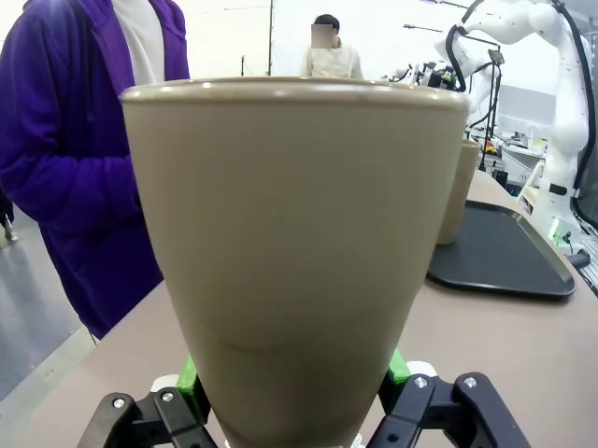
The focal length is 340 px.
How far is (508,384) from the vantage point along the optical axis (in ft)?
0.796

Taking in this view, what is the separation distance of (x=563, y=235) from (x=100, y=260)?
1138 millimetres

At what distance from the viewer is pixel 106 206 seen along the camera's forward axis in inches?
18.49

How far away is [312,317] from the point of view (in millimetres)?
66

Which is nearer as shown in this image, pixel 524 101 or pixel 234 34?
pixel 524 101

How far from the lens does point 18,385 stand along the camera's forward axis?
109.3 centimetres

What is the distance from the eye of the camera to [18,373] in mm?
1156

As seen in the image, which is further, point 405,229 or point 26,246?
point 26,246

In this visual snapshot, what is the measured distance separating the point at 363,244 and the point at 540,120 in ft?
9.345

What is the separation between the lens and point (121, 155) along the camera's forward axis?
1.656 feet

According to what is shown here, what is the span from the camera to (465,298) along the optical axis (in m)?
0.368

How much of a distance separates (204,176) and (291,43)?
375.9 cm

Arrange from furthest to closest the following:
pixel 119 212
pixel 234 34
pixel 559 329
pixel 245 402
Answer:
pixel 234 34, pixel 119 212, pixel 559 329, pixel 245 402

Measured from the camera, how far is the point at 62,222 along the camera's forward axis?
44.4cm

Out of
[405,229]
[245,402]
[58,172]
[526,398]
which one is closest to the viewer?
[405,229]

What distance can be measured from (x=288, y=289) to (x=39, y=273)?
8.587 feet

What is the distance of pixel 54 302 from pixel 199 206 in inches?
87.17

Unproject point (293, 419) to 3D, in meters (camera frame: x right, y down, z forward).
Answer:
(0.000, 0.055, 0.088)

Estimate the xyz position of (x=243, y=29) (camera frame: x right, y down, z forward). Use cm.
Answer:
(-61.0, -248.7, 363.6)

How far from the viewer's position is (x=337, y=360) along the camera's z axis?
0.248 ft

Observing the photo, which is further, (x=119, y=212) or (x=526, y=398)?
(x=119, y=212)

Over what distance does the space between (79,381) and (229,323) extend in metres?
0.258

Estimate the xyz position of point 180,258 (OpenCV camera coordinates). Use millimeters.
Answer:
(-22, 5, 65)
